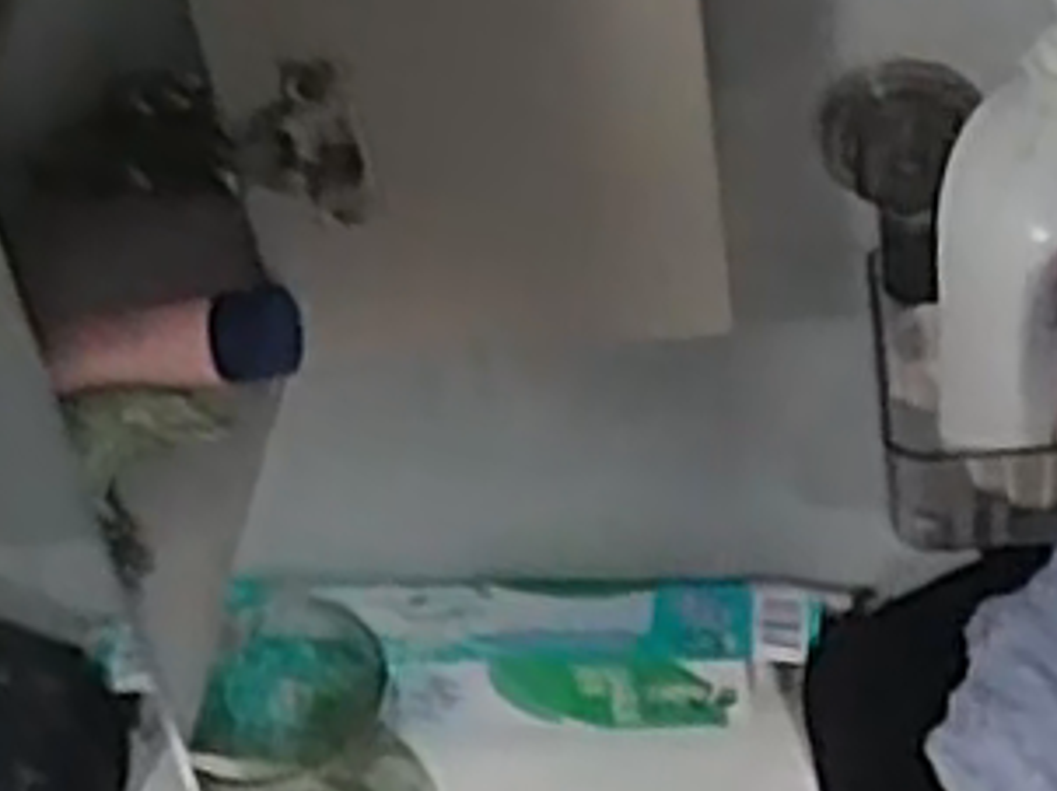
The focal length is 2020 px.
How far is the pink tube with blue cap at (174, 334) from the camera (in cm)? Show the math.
Edge pixels: (47, 368), (304, 325)
True size ≈ 8.2 cm
Apparent size = √((304 − 47)² + (368 − 325)²) = 261 px
Distance = focal length × true size / apparent size = 2020 × 8.2 / 261 = 63.5 cm
